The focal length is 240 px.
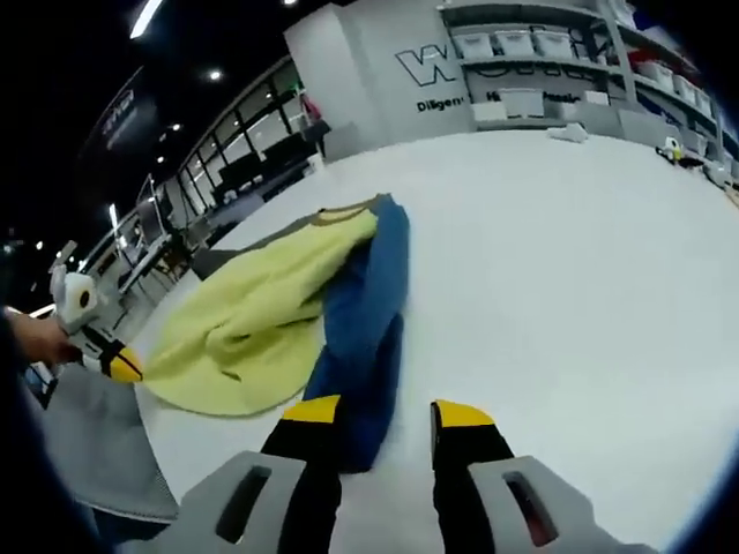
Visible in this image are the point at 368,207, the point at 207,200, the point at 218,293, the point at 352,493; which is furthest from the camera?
the point at 207,200

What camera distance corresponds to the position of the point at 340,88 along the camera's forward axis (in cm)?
189.6

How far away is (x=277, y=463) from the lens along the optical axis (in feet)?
0.171

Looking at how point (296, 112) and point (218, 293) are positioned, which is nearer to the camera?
point (218, 293)

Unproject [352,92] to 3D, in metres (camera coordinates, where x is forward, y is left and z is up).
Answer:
(1.912, 0.313, 2.028)

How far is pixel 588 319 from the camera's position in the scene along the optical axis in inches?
4.75

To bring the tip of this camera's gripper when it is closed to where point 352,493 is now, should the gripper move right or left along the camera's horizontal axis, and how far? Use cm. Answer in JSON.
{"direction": "left", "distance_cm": 2.7}

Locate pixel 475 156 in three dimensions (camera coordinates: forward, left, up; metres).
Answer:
(0.479, -0.214, 0.308)

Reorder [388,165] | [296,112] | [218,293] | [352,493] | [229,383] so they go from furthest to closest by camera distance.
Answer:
[296,112], [388,165], [218,293], [229,383], [352,493]

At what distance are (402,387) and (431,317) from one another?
5.6 cm

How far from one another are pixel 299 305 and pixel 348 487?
0.461 ft

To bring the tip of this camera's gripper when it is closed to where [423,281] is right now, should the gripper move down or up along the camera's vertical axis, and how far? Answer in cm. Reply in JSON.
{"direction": "up", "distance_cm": 6.2}

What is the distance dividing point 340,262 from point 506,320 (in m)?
0.147

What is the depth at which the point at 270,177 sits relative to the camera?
2.233m

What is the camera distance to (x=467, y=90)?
5.661 ft

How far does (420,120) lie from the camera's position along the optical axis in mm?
2121

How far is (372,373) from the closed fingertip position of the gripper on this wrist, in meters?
0.019

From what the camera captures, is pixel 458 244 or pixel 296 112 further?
pixel 296 112

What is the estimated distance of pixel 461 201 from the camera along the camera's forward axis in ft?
0.995

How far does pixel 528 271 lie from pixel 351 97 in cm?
269.9

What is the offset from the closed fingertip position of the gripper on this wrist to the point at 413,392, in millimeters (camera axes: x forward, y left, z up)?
(5, -7, -5)

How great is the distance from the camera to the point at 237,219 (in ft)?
7.501

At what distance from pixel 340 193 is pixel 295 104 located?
3673 millimetres

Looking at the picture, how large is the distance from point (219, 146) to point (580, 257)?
232.28 inches

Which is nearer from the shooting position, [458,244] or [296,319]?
[296,319]

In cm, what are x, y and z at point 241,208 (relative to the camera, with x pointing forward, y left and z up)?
(214.5, 146.9, 84.3)

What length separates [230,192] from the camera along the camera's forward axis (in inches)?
88.03
